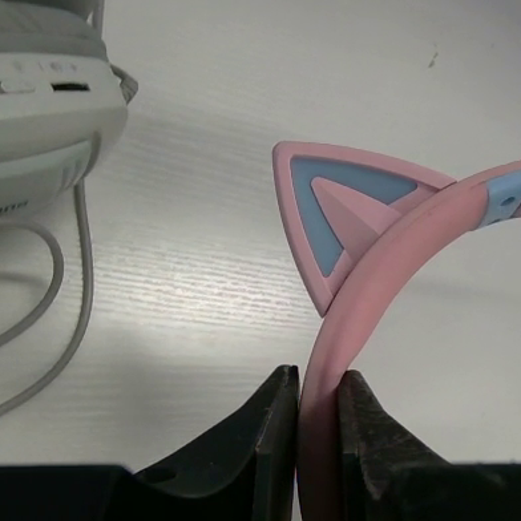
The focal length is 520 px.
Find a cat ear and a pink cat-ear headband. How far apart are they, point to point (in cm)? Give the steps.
Cat ear: pixel (342, 194), depth: about 14.4 cm
Pink cat-ear headband: pixel (366, 217), depth: about 14.4 cm
Difference across the image: about 0.9 cm
Depth difference = 14.4 - 14.4 = 0.0 cm
Total distance = sqrt(difference across the image^2 + depth difference^2) = sqrt(0.9^2 + 0.0^2) = 0.9 cm
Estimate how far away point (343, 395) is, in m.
0.121
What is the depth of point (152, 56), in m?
0.276
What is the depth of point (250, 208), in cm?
29.2
